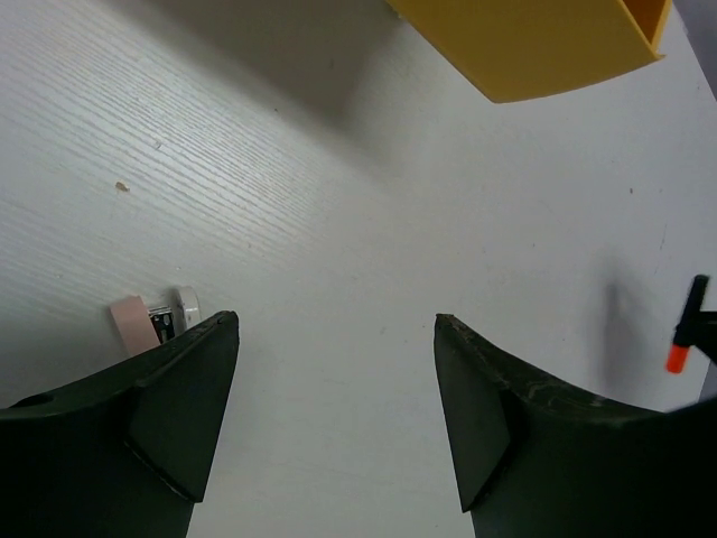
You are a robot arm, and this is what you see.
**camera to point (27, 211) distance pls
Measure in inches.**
Its depth is about 8.3 inches.

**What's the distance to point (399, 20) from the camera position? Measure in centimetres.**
31.3 centimetres or so.

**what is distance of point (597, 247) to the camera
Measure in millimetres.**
It's about 483 millimetres away.

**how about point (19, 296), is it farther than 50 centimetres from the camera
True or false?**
False

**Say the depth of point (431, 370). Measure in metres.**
It's 0.367 metres away.

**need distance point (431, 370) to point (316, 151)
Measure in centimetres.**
20.0 centimetres

